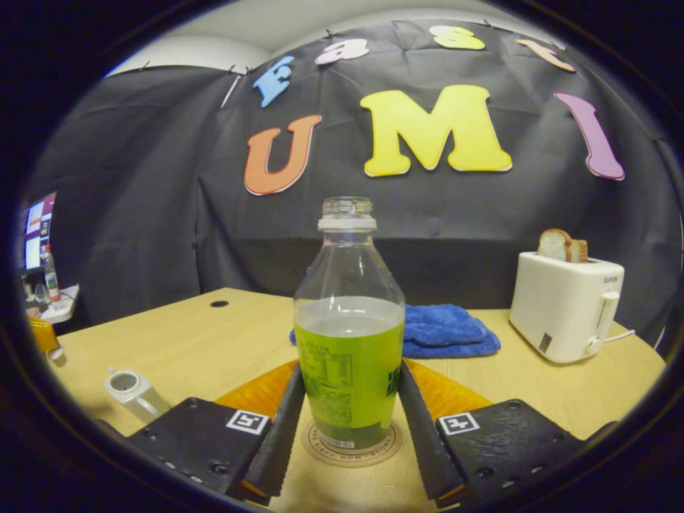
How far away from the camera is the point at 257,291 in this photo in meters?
0.766

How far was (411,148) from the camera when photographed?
0.485m

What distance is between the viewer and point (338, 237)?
0.377ft

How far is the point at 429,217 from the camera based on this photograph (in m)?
0.473

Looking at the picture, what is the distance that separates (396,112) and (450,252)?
445 millimetres

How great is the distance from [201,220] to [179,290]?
37.5cm

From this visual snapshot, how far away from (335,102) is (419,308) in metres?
0.727

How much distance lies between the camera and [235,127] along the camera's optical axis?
856mm

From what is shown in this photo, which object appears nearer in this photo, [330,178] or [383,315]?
[383,315]

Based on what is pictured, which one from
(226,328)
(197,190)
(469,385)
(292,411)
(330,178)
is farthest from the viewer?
(197,190)

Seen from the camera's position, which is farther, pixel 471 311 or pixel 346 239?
pixel 471 311

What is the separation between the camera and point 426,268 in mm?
489

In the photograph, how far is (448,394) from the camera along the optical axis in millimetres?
82

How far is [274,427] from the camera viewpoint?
62 mm

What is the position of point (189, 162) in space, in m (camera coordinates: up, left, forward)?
(0.534, 0.765, 0.857)

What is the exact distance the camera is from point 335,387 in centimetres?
10.1

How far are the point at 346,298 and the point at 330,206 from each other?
2.11 inches

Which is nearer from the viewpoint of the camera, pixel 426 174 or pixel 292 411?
pixel 292 411

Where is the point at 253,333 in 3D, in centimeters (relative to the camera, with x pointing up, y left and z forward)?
(-17.3, 18.0, 41.0)

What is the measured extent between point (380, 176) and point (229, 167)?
693 mm

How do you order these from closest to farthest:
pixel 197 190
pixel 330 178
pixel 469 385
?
pixel 469 385 < pixel 330 178 < pixel 197 190

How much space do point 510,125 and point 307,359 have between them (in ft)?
2.095

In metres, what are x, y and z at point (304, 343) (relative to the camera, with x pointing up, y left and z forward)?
(-0.049, 0.019, 0.107)
